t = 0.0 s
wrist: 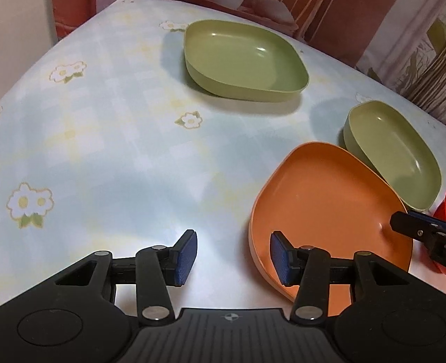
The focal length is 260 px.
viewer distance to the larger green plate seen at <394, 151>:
283mm
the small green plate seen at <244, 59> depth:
310mm
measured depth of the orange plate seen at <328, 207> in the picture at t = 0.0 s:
209mm
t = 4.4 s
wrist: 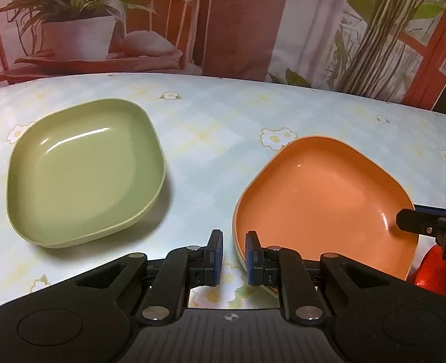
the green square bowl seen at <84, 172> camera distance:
221mm
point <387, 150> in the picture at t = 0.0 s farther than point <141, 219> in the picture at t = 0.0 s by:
93mm
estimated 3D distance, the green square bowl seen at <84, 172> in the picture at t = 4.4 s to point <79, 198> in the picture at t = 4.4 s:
27mm
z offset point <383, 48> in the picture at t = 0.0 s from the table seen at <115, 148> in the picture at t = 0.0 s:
208mm
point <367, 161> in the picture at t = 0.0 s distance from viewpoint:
221mm
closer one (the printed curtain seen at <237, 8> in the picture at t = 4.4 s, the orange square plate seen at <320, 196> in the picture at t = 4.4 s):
the orange square plate
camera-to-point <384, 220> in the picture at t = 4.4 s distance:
201mm
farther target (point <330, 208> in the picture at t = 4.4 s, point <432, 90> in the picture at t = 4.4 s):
point <432, 90> in the picture at t = 4.4 s
